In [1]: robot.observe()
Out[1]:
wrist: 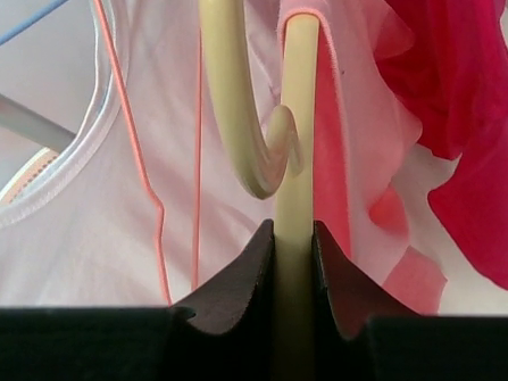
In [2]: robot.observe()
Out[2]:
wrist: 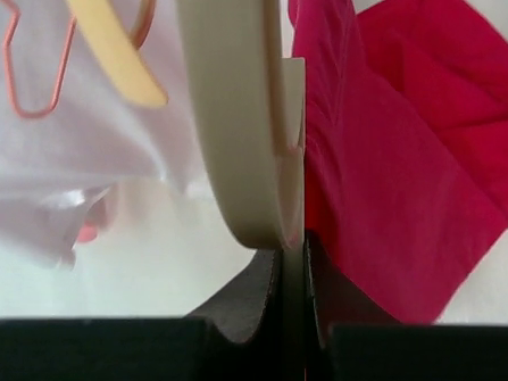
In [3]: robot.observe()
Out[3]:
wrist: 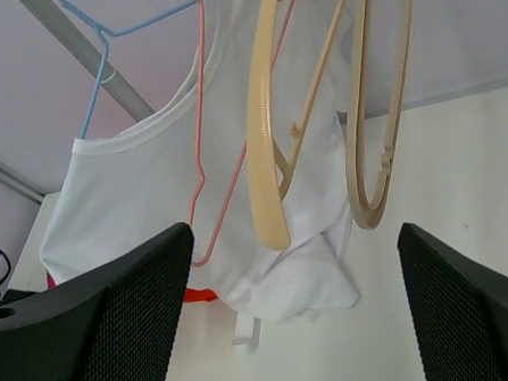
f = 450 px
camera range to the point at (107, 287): 93 mm
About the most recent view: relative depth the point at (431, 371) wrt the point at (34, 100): -722 mm
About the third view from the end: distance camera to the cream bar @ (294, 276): 123 mm
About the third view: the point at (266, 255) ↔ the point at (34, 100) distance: 520 mm
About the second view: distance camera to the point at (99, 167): 463 mm
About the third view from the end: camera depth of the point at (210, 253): 516 mm
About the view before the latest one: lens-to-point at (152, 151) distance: 524 mm
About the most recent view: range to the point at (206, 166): 523 mm
